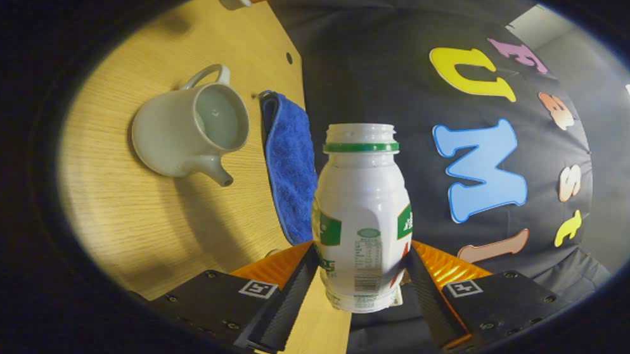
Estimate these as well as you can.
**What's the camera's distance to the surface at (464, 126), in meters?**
~0.444 meters

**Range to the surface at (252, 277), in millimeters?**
~88 millimeters

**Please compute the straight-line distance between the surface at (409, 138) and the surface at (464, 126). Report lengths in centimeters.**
~20.8 centimeters

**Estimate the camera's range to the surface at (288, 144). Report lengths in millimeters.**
~327 millimeters

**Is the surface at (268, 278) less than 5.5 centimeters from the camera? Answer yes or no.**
no

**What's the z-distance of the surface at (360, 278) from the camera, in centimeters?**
~10.2 centimeters

